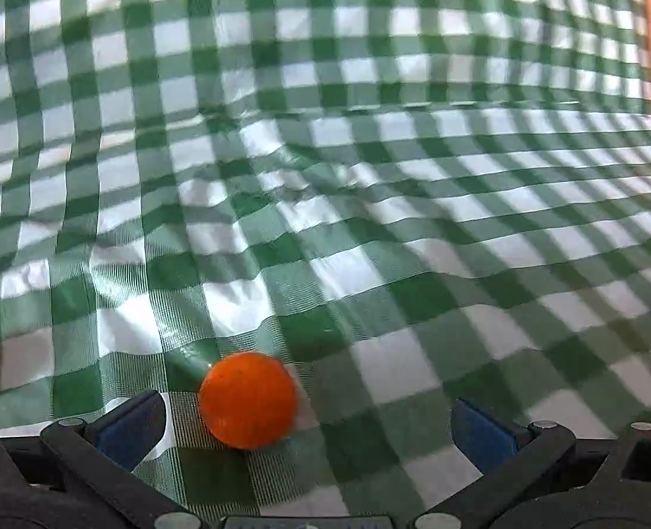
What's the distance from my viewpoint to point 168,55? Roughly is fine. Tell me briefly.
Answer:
About 0.37 m from the camera.
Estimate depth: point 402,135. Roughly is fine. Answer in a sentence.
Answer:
That's 0.37 m.
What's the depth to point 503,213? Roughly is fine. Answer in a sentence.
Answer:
Point 503,213 sits about 0.30 m away.
